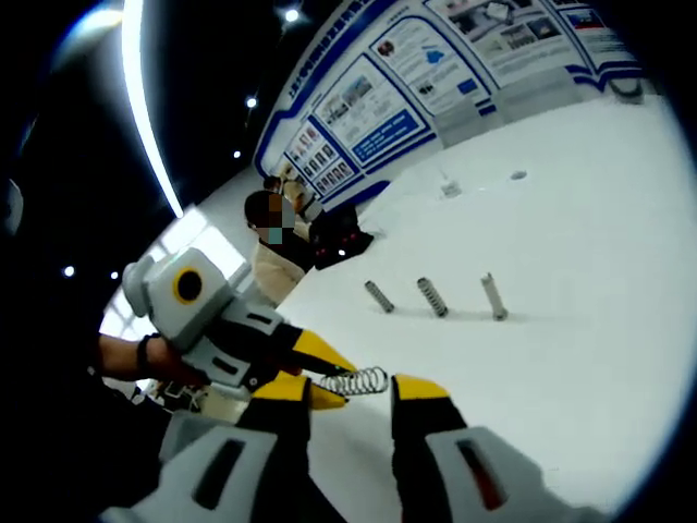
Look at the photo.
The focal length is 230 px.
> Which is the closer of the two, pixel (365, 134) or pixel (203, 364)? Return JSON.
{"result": "pixel (203, 364)"}
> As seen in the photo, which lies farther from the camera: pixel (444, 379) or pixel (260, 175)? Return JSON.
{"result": "pixel (260, 175)"}
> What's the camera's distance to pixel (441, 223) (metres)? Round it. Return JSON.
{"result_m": 0.43}
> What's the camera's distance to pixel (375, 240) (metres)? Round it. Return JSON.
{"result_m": 0.62}
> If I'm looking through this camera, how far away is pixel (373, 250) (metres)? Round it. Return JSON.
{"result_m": 0.57}
